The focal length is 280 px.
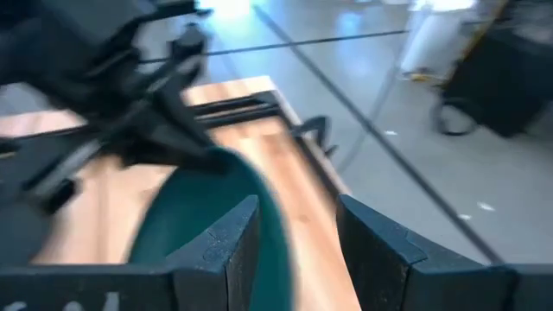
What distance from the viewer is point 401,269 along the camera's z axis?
62 millimetres

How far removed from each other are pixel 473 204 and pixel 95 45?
1942 mm

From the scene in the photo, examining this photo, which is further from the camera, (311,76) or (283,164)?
(311,76)

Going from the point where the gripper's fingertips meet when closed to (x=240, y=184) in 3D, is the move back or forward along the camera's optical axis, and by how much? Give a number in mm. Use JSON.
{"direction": "forward", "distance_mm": 102}

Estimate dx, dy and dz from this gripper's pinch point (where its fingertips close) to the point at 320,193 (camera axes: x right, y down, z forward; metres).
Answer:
(0.077, 0.051, 0.434)

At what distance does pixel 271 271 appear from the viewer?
0.16 meters

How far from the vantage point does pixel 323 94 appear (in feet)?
7.58

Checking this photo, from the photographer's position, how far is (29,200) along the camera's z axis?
0.14 m

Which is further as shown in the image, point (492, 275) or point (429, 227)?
point (429, 227)

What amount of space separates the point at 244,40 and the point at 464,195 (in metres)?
2.45

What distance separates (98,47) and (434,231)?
1666 mm

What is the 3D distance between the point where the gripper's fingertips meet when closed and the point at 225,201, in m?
0.12

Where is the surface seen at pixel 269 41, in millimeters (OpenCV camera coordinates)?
(-58, -1240, 2987)

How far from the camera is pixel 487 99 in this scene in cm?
201.0

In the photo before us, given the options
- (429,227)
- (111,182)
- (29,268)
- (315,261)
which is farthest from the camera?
(429,227)

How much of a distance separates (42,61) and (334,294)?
42.6cm

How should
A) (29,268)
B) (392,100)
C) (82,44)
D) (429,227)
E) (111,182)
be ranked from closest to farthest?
(29,268) < (82,44) < (111,182) < (429,227) < (392,100)

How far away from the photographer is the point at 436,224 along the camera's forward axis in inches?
58.88

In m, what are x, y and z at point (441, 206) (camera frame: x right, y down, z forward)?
(0.946, 0.277, 1.583)

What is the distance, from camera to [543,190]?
171.5 cm

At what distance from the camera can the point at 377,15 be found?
12.316 feet

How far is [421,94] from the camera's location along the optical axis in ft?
7.90

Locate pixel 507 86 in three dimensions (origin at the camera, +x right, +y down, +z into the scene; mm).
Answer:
(1585, -480, 1888)

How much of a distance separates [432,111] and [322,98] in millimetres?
880

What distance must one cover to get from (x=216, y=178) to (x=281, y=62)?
2.60 m

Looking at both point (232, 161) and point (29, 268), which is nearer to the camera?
point (29, 268)

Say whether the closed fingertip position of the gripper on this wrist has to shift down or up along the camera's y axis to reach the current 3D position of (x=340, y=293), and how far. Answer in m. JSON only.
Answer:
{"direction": "down", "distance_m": 0.184}
